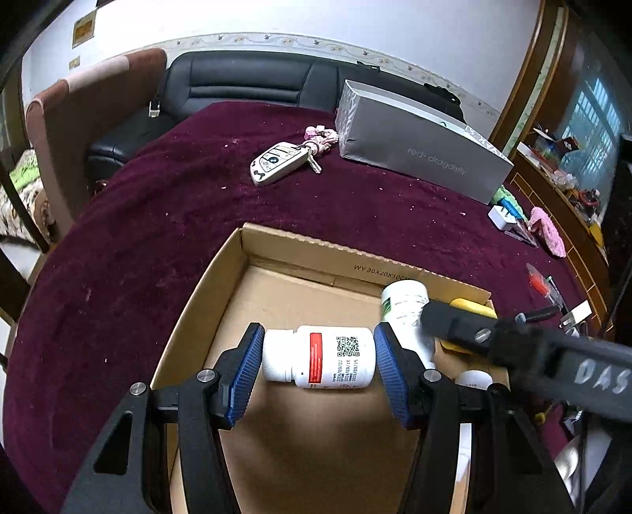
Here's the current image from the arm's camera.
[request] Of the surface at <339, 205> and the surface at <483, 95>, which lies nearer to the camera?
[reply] The surface at <339, 205> is nearer the lens.
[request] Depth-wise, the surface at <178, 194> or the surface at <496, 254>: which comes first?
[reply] It looks like the surface at <178, 194> is nearer.
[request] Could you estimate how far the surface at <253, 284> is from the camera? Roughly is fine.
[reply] About 16 cm.
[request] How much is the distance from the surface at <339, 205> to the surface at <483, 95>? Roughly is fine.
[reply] My estimate is 178 cm.
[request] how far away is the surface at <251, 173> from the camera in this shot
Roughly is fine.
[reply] Close to 24 cm.
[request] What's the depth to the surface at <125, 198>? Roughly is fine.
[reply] It's 18 cm away.
